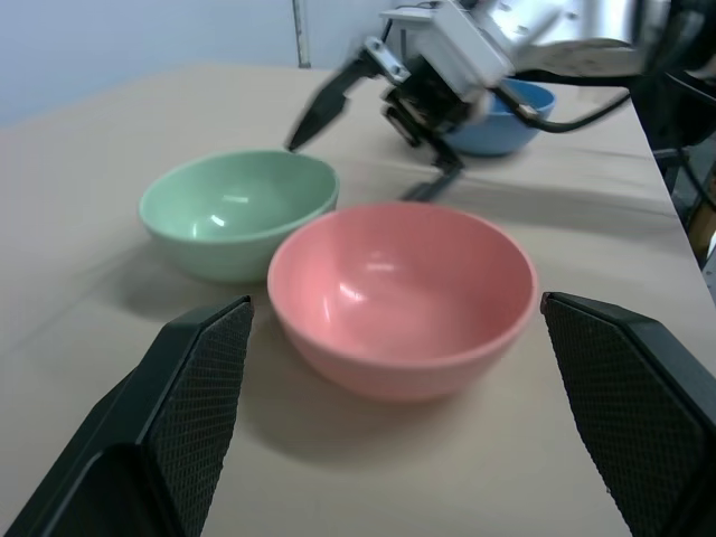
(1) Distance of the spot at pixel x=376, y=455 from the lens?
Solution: 8.0 inches
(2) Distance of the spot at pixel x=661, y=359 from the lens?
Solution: 2.6 inches
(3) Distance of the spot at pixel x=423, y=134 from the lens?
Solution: 12.8 inches
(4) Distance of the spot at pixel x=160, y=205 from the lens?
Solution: 12.6 inches
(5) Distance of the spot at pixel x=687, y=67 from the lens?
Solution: 11.2 inches
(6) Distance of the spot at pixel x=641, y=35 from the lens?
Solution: 10.7 inches
